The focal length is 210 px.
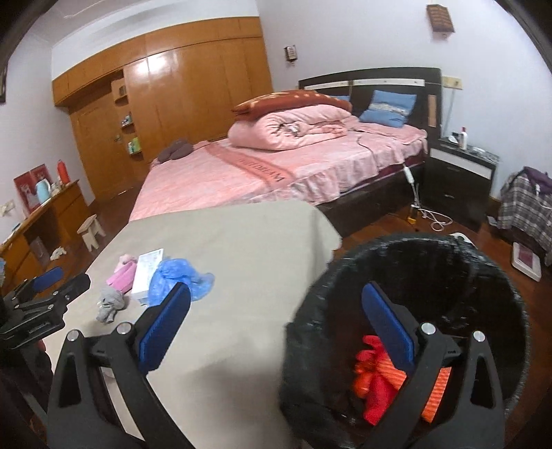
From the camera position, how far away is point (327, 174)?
913 millimetres

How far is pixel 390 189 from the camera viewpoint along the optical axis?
44.45 inches

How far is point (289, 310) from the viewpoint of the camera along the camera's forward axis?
25.1cm

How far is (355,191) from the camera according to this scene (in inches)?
40.46

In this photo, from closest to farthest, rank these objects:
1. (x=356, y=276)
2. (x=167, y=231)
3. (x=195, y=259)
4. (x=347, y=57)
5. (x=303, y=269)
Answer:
(x=356, y=276)
(x=303, y=269)
(x=195, y=259)
(x=167, y=231)
(x=347, y=57)

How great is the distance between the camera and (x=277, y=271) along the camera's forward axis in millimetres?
313

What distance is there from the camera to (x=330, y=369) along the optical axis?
163 mm

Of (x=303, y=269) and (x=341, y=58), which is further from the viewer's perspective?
(x=341, y=58)

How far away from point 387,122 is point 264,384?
1648mm

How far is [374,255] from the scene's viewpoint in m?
0.28

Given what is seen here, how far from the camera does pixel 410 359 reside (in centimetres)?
5.3

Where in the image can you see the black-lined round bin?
[483, 276]

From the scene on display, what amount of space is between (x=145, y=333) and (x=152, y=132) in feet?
10.95

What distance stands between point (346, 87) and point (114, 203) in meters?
3.60

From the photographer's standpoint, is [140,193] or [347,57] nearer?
[140,193]

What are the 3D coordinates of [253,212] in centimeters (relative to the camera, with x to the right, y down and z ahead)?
(-5.2, -3.0, 46.9)

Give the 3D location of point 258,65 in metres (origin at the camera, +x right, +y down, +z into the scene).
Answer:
(-0.303, -2.623, 2.706)

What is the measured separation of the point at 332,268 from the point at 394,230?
102.5cm
